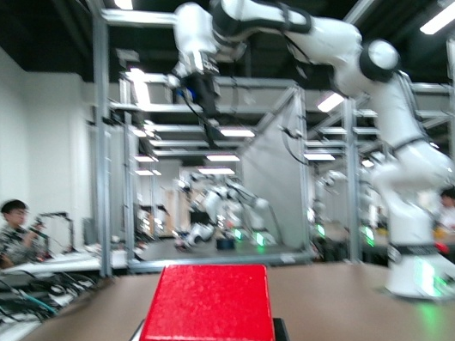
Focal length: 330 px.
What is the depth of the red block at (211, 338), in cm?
11.8
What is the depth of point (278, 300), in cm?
97.3
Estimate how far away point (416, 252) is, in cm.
89.1
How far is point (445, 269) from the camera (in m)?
0.892
